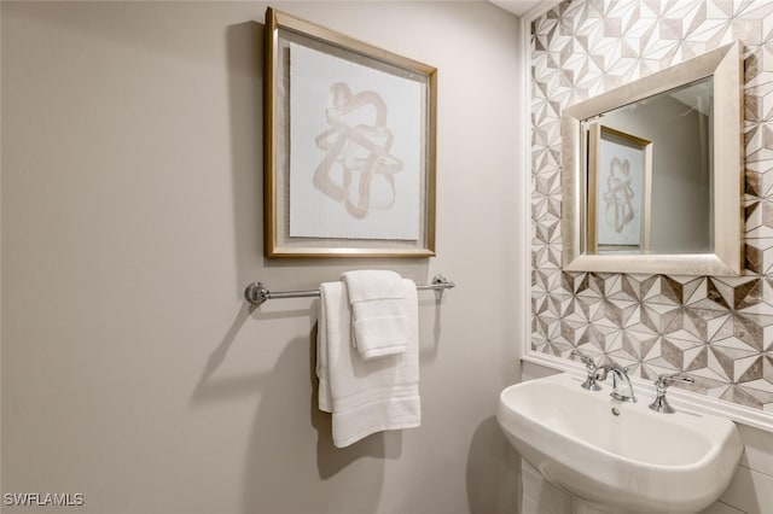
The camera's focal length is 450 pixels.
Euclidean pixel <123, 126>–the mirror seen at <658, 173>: 1.45 m
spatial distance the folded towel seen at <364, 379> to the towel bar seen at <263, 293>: 0.36 m
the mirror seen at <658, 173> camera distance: 1.34 m
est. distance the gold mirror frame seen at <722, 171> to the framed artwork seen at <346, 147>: 1.00 m
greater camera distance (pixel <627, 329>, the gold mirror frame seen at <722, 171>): pixel <627, 329>
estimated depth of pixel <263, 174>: 1.22 m
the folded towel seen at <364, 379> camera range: 1.27 m
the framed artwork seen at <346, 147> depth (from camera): 1.31 m
